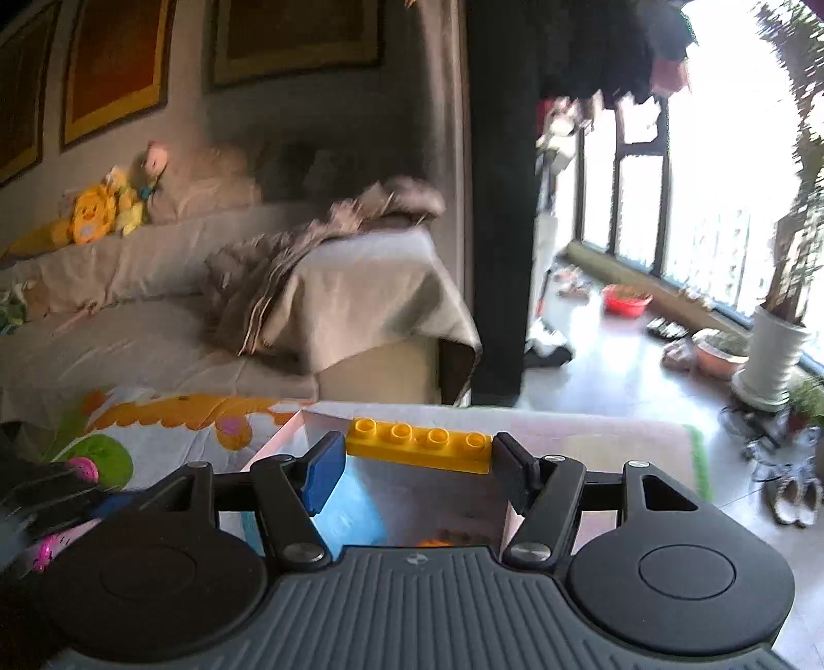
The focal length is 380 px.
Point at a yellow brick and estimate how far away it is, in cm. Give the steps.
Location: (420, 446)
Opposite edges: (416, 466), (421, 427)
Size in pixels = √((421 − 416)² + (466 − 427)²) = 39 px
Real size ≈ 1.4 cm
Depth = focal length × real size / size in pixels = 380 × 1.4 / 39 = 13.6 cm
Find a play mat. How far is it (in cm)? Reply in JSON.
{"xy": [155, 413], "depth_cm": 41.4}
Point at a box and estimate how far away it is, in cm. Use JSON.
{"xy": [289, 438], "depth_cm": 31.5}
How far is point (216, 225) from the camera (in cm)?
111.2
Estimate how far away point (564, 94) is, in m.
1.62
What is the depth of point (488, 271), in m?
1.15
